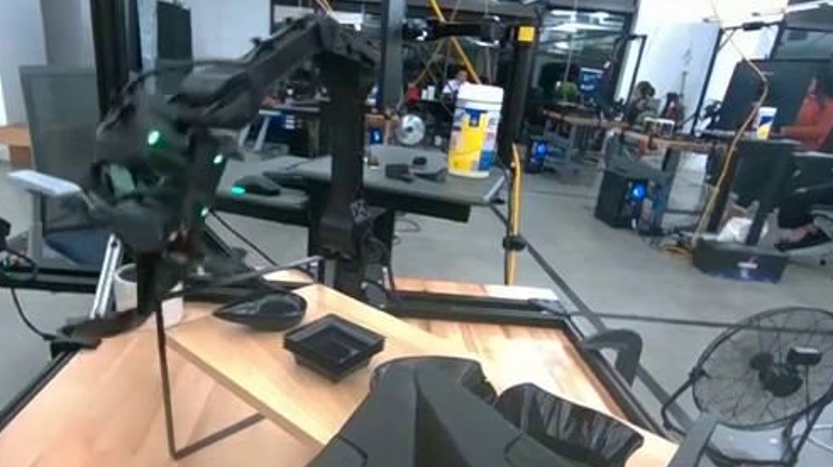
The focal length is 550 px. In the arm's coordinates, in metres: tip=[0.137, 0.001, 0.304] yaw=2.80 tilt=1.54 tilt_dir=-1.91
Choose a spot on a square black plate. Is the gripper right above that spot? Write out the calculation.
Square black plate: pixel (330, 344)
Going straight down, the gripper lands: below the image
Offset right in the image: about -0.024 m
Offset up in the image: about 0.316 m
Image right, in the arm's axes = (cos(yaw), sin(yaw)) = (cos(2.80), sin(2.80)) = (-0.942, 0.335)
Image up, in the arm's axes = (-sin(yaw), cos(yaw)) = (-0.335, -0.942)
Move = offset right * image right + offset up * image up = -0.024 * (-0.942, 0.335) + 0.316 * (-0.335, -0.942) = (-0.083, -0.306) m
New position = tip + move = (0.137, 0.001) + (-0.083, -0.306) = (0.054, -0.305) m
Length of the move = sqrt((-0.083)^2 + (-0.306)^2) = 0.317 m
Lined up (within 0.02 m)? 0.317 >= 0.02, so no
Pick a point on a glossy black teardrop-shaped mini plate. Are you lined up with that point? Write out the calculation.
Glossy black teardrop-shaped mini plate: pixel (268, 310)
Going straight down, the gripper lands: below the image
Offset right in the image: about -0.085 m
Offset up in the image: about 0.370 m
Image right, in the arm's axes = (cos(yaw), sin(yaw)) = (cos(2.80), sin(2.80)) = (-0.942, 0.335)
Image up, in the arm's axes = (-sin(yaw), cos(yaw)) = (-0.335, -0.942)
Move = offset right * image right + offset up * image up = -0.085 * (-0.942, 0.335) + 0.370 * (-0.335, -0.942) = (-0.044, -0.377) m
New position = tip + move = (0.137, 0.001) + (-0.044, -0.377) = (0.093, -0.376) m
Length of the move = sqrt((-0.044)^2 + (-0.377)^2) = 0.380 m
Lined up (within 0.02 m)? 0.380 >= 0.02, so no
